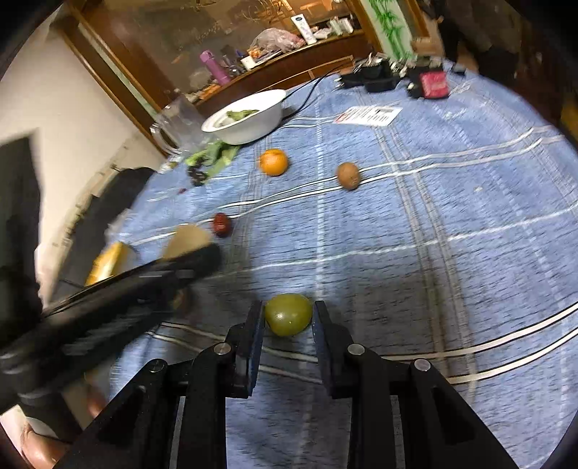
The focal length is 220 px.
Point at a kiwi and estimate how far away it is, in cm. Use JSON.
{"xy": [349, 175], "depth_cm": 16.3}
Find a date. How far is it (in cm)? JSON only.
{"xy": [221, 224], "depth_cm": 21.2}
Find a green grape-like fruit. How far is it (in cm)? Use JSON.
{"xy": [288, 314], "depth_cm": 11.6}
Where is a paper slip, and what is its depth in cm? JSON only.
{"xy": [369, 115], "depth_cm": 23.3}
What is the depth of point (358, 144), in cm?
20.7
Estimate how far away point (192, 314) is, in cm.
17.8
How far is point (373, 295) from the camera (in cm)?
11.9
